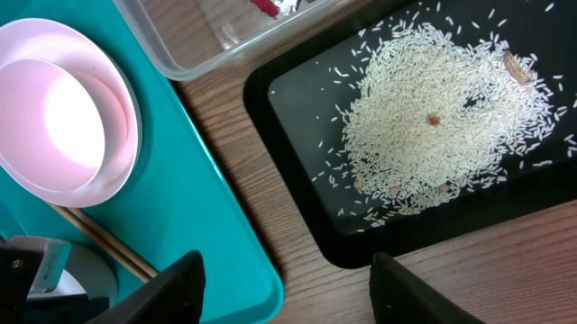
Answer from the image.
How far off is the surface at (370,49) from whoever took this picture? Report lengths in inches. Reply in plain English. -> Depth: 9.5 in.
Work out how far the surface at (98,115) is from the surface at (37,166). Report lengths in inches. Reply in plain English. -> Just about 4.5 in.
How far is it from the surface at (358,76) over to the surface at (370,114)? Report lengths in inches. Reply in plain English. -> Just about 1.3 in.
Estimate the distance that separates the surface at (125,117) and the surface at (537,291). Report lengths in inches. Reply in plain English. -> Roughly 16.9 in.
